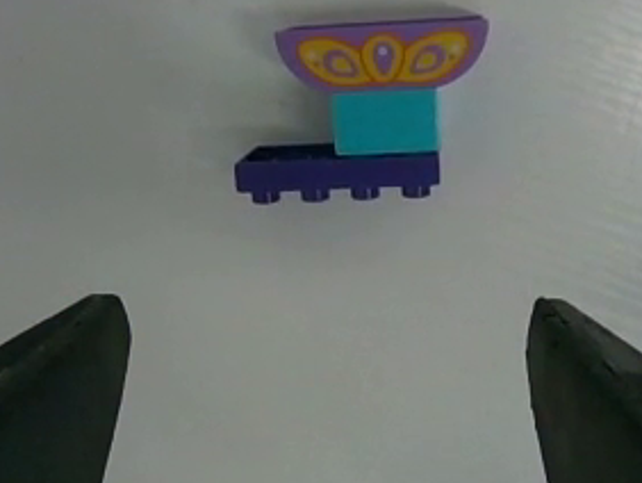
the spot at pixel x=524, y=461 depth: 12.7 in
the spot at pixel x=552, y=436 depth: 5.2 in
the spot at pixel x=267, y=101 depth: 11.9 in
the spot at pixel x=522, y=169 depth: 11.6 in
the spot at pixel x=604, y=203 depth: 11.6 in
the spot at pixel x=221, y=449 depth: 13.4 in
